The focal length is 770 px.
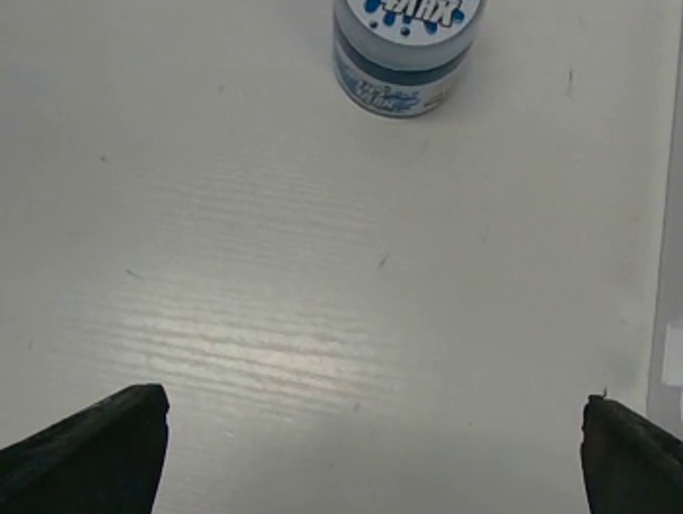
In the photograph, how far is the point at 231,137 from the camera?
0.379 m

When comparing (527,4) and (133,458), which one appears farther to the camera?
(527,4)

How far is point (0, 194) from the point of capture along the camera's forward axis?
1.219ft

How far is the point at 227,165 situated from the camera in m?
0.376

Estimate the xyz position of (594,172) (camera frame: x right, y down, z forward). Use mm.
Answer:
(126, -42, 379)

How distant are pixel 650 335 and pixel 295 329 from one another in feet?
0.565

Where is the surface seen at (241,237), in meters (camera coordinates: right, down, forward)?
(-0.047, -0.009, 0.369)

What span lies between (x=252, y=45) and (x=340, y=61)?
5.3 centimetres

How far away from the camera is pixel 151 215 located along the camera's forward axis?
371 mm

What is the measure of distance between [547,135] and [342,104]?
0.338 feet

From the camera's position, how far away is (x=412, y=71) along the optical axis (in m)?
0.334

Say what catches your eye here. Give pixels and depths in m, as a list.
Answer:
- blue-white tub (410,10): 0.319 m

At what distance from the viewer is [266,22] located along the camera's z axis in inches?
15.41

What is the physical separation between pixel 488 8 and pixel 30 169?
23.7cm

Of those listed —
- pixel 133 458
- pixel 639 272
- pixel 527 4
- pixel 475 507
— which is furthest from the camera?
pixel 527 4

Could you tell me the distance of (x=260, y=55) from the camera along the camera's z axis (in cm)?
38.8

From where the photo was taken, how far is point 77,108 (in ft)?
1.249

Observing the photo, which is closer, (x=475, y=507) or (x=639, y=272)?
(x=475, y=507)
